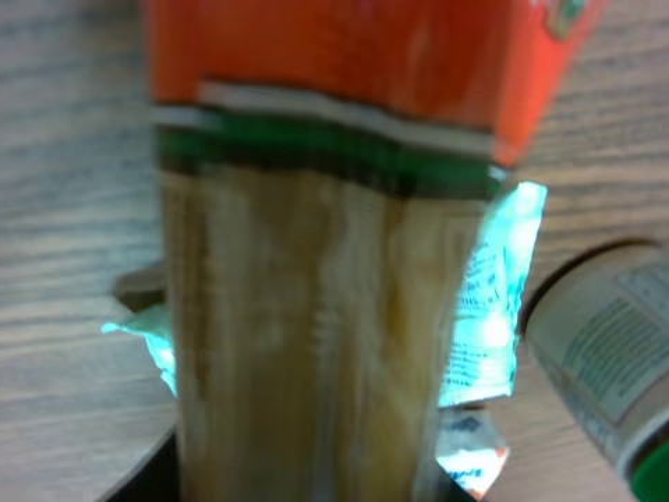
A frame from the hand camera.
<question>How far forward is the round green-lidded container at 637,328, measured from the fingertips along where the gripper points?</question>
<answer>Looks like 4.6 cm.</answer>
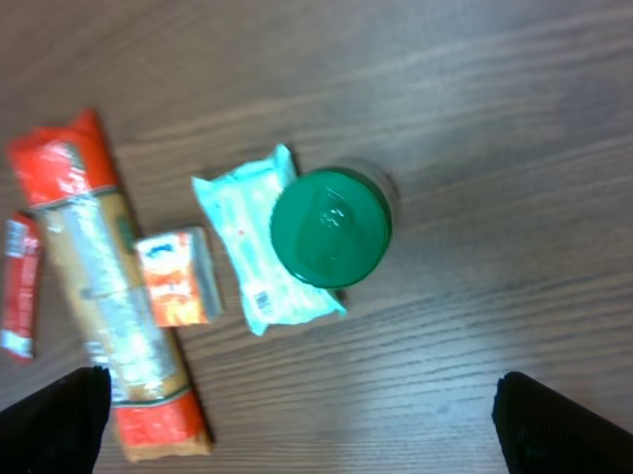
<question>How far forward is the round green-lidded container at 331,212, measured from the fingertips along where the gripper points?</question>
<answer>Looks like 14.3 cm.</answer>
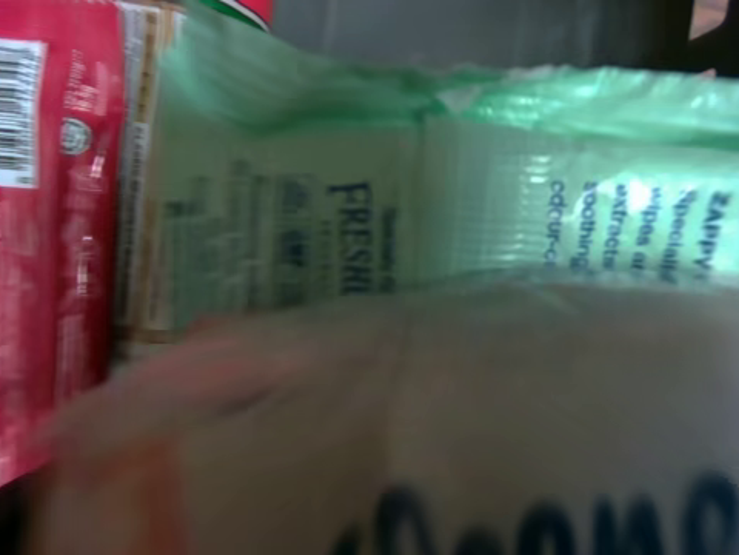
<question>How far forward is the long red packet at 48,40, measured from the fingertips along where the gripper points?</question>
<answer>Looks like 5.0 cm.</answer>
